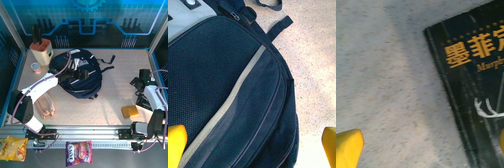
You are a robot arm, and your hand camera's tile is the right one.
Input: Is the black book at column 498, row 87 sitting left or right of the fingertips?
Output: For the black book at column 498, row 87, it's right.
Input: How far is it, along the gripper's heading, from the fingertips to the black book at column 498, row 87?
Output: Close to 7.3 centimetres.
